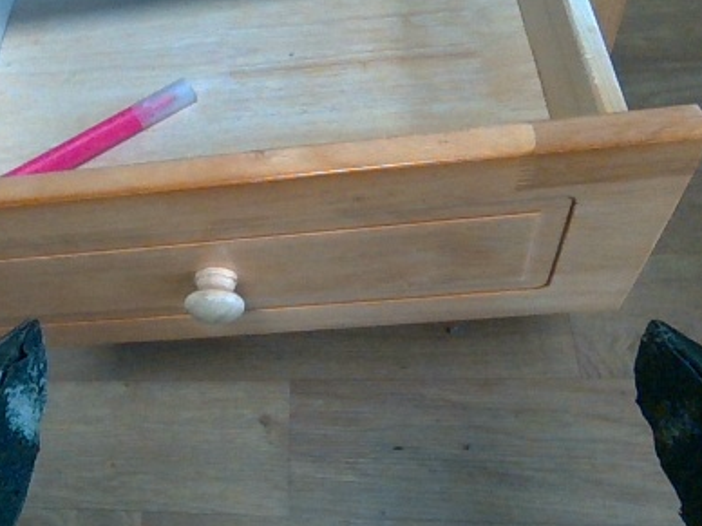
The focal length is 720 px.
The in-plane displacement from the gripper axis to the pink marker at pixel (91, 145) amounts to 10.8 centimeters to the left and 11.8 centimeters down.
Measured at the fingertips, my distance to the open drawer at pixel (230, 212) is 16.9 centimeters.
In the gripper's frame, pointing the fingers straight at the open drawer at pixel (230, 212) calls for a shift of 2.2 centimeters to the left and 7.6 centimeters down.
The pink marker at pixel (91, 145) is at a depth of 40.6 centimeters.
